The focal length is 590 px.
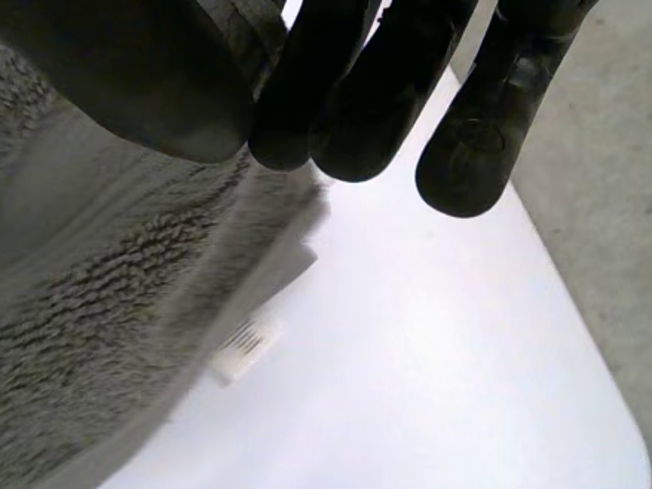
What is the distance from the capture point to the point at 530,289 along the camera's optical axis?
0.562 m

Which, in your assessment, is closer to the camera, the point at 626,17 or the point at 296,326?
the point at 296,326

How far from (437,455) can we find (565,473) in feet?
0.557

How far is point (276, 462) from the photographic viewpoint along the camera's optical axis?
0.940 ft

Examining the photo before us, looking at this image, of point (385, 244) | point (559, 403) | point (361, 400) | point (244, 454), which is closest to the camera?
point (244, 454)

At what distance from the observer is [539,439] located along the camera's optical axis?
1.553ft

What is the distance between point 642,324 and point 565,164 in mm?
172

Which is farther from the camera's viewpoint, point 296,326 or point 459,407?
point 459,407

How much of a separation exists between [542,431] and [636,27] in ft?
1.169

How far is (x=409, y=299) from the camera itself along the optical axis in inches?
16.22

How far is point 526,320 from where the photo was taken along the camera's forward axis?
1.738 feet

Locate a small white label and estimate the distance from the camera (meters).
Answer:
(247, 345), 0.298 meters

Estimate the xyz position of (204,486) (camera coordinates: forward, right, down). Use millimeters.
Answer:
(255, -53, 105)

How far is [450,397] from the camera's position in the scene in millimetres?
405

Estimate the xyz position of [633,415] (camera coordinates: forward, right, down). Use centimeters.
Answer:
(62.5, 31.0, 17.3)

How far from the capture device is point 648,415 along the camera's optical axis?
0.617m

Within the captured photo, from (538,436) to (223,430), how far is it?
0.980 feet

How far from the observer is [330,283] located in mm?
358
